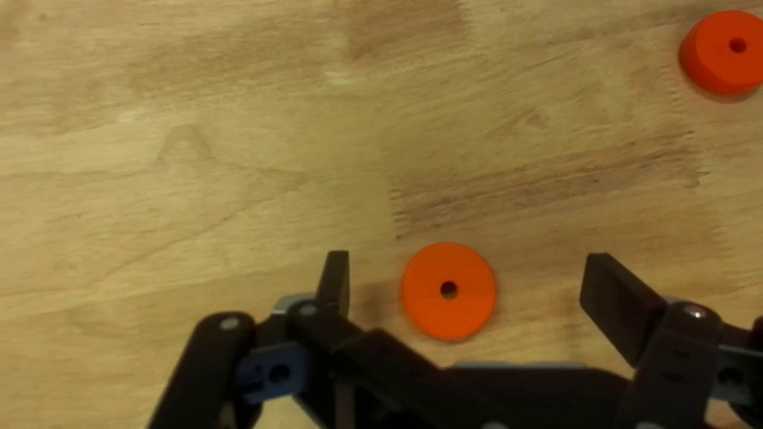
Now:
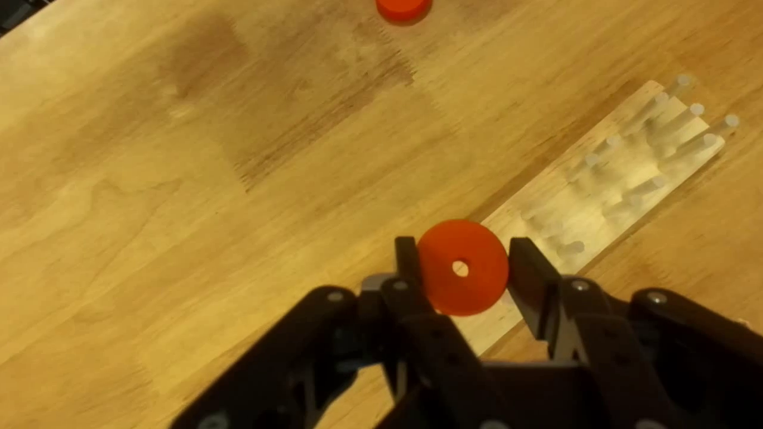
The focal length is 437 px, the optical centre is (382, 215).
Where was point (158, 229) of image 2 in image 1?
[245, 236]
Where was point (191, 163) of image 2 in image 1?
[330, 159]
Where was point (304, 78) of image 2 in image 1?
[538, 110]
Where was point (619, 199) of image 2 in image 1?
out of view
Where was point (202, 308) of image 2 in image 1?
hidden
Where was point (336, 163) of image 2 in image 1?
[545, 256]
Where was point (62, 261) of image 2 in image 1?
[83, 218]
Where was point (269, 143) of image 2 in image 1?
[455, 181]
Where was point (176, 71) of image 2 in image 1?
[356, 16]
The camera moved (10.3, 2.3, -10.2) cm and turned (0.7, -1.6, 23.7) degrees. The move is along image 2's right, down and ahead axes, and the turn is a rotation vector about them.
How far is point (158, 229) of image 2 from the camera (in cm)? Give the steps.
In image 1: (245, 236)
Lens distortion: small
Corrected for the turn = (245, 236) rotated by (-0.7, 1.6, -23.7) degrees = (279, 292)
Parallax in x = 279 - 158 = 121 px
Pixels from centre = 279 - 382 = -103 px
Depth = (focal length · move right - pixels from centre · move ahead) / parallax = (437 · 10.3 - (-103) · (-10.2)) / 121 = (4501.1 - 1050.6) / 121 = 3450.5 / 121 = 28.5 cm
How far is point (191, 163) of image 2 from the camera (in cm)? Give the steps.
In image 1: (330, 159)
Lens distortion: small
Corrected for the turn = (330, 159) rotated by (-0.7, 1.6, -23.7) degrees = (325, 187)
Parallax in x = 325 - 191 = 134 px
Pixels from centre = 325 - 382 = -57 px
Depth = (focal length · move right - pixels from centre · move ahead) / parallax = (437 · 10.3 - (-57) · (-10.2)) / 134 = (4501.1 - 581.4) / 134 = 3919.7 / 134 = 29.3 cm
